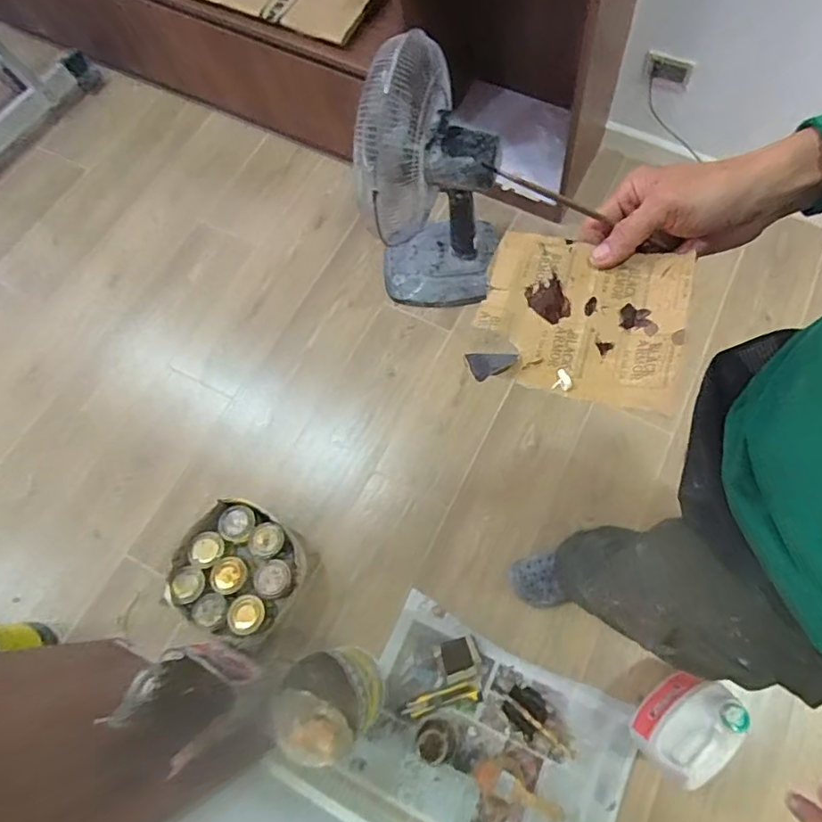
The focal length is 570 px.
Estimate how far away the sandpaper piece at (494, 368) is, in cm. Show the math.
Opposite edges: (465, 359), (517, 359)
True size ≈ 3.4 cm
Size in the image = 517 − 465 = 52 px
Distance from the camera = focal length × true size ÷ size in the image = 570 × 3.4 ÷ 52 = 37.3 cm
